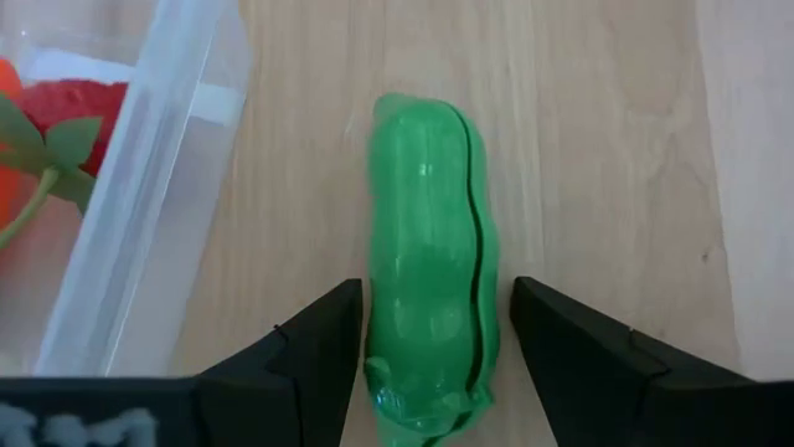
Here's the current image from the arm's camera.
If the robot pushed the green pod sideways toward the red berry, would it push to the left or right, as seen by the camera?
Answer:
left
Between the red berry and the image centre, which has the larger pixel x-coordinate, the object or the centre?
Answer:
the centre
